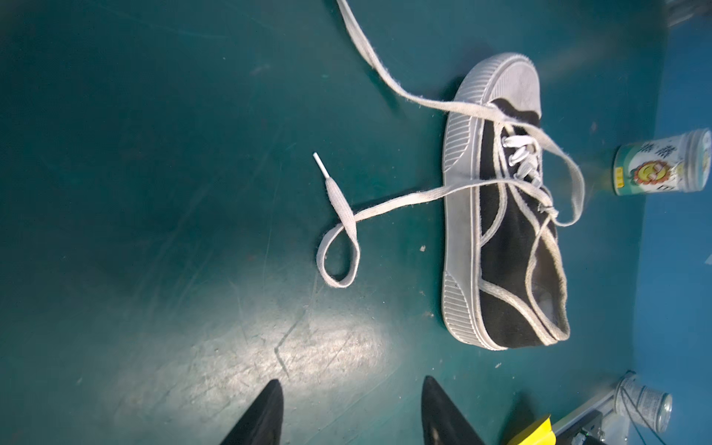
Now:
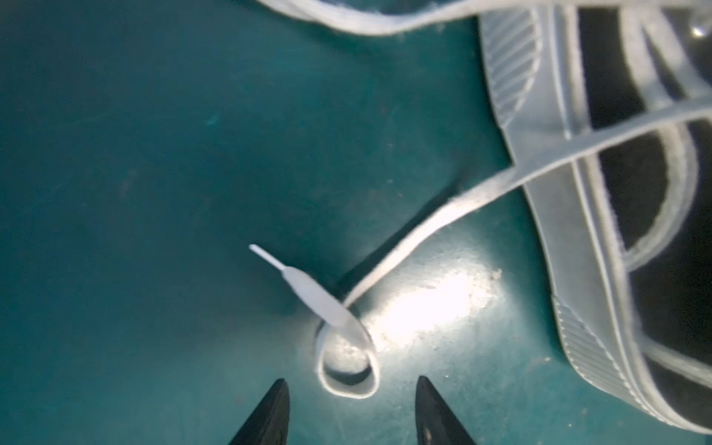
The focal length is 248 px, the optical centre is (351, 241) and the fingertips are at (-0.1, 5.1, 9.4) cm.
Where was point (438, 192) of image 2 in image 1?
[411, 187]
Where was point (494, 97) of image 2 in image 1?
[444, 157]
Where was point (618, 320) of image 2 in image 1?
[473, 273]
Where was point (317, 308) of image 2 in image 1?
[337, 210]
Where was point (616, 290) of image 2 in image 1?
[475, 256]
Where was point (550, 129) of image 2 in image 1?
[465, 176]
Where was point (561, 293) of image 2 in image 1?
[449, 266]
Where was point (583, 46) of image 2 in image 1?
[482, 148]
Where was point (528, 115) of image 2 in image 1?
[457, 168]
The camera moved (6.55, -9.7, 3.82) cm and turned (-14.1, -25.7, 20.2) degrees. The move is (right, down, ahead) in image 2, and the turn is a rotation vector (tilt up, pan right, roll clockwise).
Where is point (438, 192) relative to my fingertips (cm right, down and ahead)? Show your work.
Same point in image 1: (411, 187)
Lens distortion: small
Without the rotation = (411, 187) rotated by (14.1, 25.7, -20.2) degrees = (521, 46)
Parallax in y = 46 - 192 = -146 px
Pixels from centre = 46 - 241 = -195 px
Depth = (focal length * move down - pixels from centre * move ahead) / parallax = (248 * (-9.7) - (-195) * 3.82) / (-146) = (-2405.6 - (-744.9)) / (-146) = -1660.7 / (-146) = 11.4 cm
Right of the camera ≈ 4.0 cm
Down from the camera ≈ -2.1 cm
From the fingertips = (right, down, depth) - fingertips = (4.0, -2.1, 11.4) - (-0.1, 5.1, 9.4) = (4.1, -7.2, 2.0) cm
Between the fingers? no
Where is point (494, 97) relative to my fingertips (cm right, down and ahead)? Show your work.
Same point in image 1: (444, 157)
Lens distortion: small
Without the rotation = (444, 157) rotated by (14.1, 25.7, -20.2) degrees = (567, -34)
Parallax in y = -34 - 97 = -131 px
Pixels from centre = -34 - 241 = -275 px
Depth = (focal length * move down - pixels from centre * move ahead) / parallax = (248 * (-9.7) - (-275) * 3.82) / (-131) = (-2405.6 - (-1050.5)) / (-131) = -1355.1 / (-131) = 10.3 cm
Right of the camera ≈ 5.9 cm
Down from the camera ≈ -5.6 cm
From the fingertips = (right, down, depth) - fingertips = (5.9, -5.6, 10.3) - (-0.1, 5.1, 9.4) = (6.0, -10.7, 0.9) cm
Between the fingers? no
